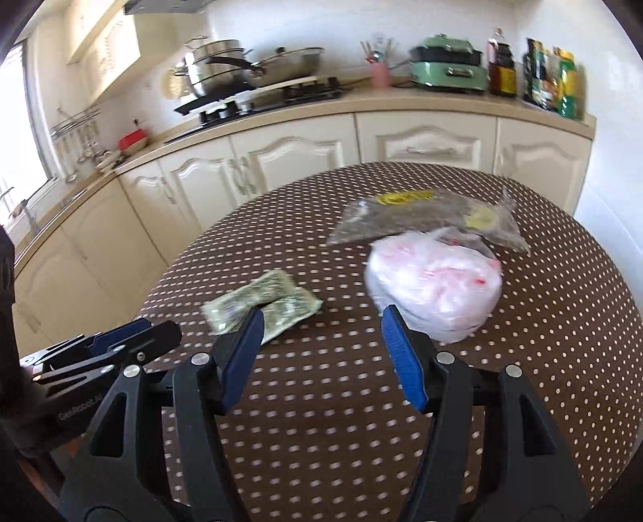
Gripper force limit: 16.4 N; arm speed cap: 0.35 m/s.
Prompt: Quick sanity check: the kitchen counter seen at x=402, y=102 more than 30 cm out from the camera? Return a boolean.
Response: true

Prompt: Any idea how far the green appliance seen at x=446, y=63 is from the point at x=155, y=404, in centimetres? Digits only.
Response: 86.4

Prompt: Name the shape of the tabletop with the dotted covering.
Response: Round

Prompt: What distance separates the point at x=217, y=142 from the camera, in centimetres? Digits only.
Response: 73.5

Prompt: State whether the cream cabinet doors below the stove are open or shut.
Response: Shut

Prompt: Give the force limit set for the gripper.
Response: 16.4 N

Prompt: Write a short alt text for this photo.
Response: Black and blue grippers reach toward plastic bags and green packets on a polka-dot table in a kitchen.

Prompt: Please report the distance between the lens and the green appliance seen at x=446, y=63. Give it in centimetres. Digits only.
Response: 51.6

